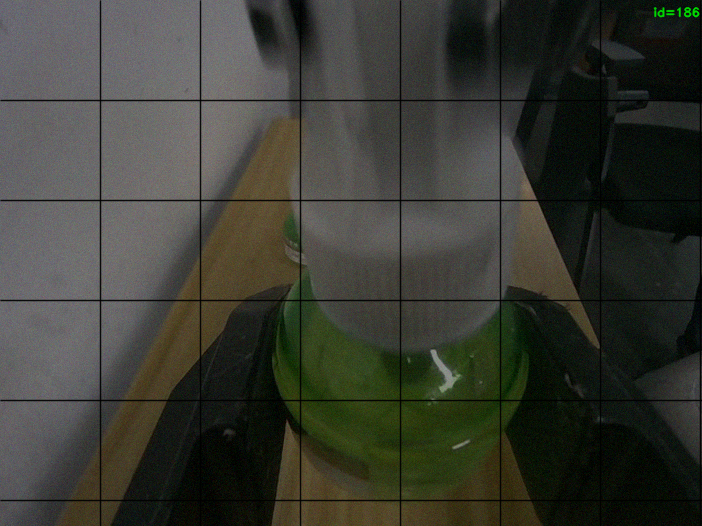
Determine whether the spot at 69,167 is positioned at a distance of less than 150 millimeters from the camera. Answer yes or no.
no
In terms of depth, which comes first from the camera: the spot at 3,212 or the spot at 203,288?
spot at 3,212
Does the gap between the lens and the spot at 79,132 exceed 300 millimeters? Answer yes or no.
no
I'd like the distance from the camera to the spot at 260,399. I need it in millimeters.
62
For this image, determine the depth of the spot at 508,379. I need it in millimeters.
66
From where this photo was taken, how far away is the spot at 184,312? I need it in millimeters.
307
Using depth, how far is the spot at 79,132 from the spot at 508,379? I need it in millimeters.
253
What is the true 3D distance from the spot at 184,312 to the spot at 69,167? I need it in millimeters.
122
